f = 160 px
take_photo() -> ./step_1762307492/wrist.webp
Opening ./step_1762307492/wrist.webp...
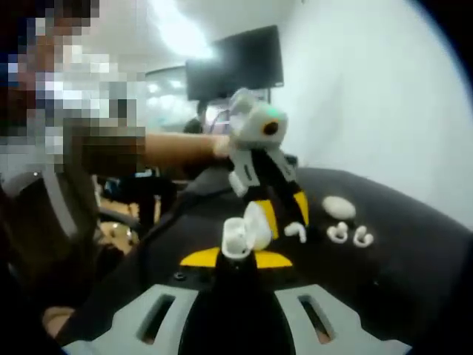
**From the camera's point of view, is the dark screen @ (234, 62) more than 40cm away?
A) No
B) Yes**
B

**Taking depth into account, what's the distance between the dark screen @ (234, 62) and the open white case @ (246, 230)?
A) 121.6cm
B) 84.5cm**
B

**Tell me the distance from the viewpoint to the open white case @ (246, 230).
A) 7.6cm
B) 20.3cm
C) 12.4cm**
C

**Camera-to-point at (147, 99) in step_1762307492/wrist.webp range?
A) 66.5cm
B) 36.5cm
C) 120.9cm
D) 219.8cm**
D

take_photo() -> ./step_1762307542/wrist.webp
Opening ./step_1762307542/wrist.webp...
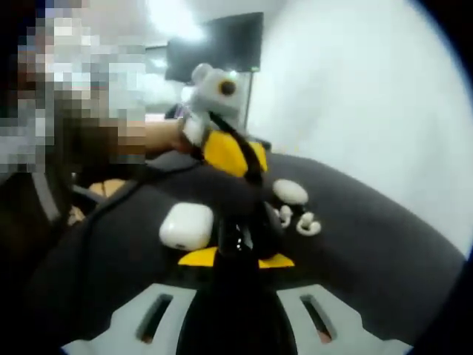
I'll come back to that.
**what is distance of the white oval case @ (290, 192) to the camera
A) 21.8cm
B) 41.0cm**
A

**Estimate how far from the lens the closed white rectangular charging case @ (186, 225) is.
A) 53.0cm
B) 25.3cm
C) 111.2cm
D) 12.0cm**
D

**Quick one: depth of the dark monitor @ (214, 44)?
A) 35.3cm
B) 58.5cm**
B

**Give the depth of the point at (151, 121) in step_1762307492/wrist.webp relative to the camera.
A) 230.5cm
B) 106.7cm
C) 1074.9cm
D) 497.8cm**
A

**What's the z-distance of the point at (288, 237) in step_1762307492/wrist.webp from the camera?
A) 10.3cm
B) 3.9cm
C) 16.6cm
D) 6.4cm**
C

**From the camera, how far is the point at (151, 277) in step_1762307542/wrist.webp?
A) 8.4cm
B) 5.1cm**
A

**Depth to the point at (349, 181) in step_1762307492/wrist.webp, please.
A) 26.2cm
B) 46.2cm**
B

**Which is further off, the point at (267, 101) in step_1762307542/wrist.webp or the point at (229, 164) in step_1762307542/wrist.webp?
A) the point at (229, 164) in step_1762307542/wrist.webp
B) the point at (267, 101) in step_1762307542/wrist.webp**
B

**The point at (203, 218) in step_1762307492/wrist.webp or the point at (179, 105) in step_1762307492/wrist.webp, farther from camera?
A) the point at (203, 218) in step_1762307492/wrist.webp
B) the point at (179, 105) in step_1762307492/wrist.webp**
B

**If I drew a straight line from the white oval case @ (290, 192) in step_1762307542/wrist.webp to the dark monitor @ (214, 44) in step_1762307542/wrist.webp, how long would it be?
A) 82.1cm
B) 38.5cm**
A

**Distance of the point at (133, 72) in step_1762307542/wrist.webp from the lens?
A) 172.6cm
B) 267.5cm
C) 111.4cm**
A

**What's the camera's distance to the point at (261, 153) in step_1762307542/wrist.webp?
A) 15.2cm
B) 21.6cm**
A

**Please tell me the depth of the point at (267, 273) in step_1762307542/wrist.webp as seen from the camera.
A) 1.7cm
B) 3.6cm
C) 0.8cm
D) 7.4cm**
D

